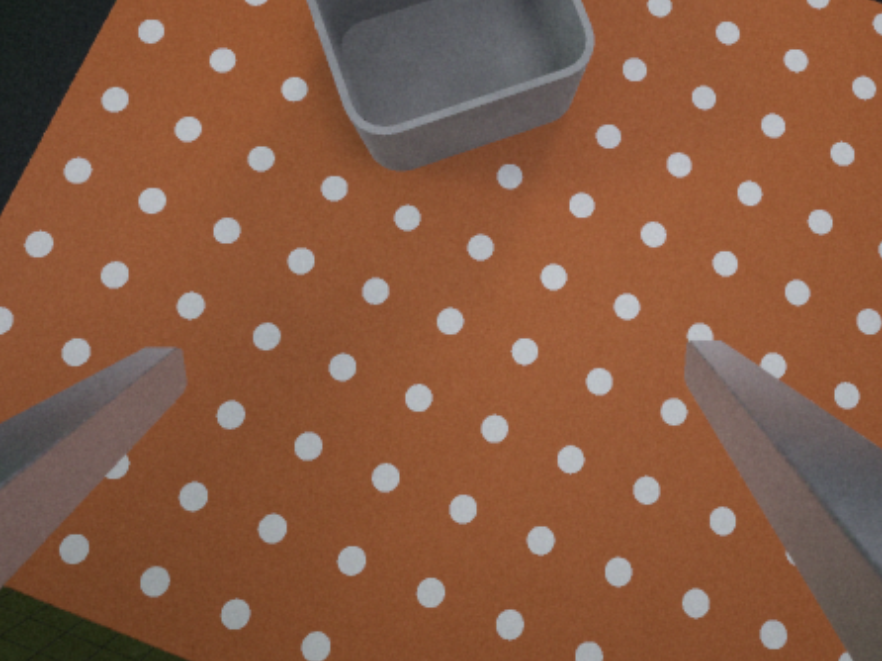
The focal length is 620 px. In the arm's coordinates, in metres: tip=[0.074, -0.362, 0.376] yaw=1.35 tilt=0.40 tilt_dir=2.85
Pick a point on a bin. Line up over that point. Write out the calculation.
Bin: pixel (451, 32)
Going straight down, the gripper lands at: (466, 339)
Gap right in the image ≈ -0.011 m
Gap up in the image ≈ 0.226 m
Image right, in the arm's axes = (cos(yaw), sin(yaw)) = (cos(1.35), sin(1.35)) = (0.219, 0.976)
Image up, in the arm's axes = (-sin(yaw), cos(yaw)) = (-0.976, 0.219)
Move = gap right * image right + gap up * image up = -0.011 * (0.219, 0.976) + 0.226 * (-0.976, 0.219) = (-0.223, 0.039) m
New position = tip + move = (0.074, -0.362) + (-0.223, 0.039) = (-0.149, -0.323) m
Length of the move = sqrt((-0.223)^2 + 0.039^2) = 0.226 m
Lined up already (within 0.02 m)? 0.226 >= 0.02, so no
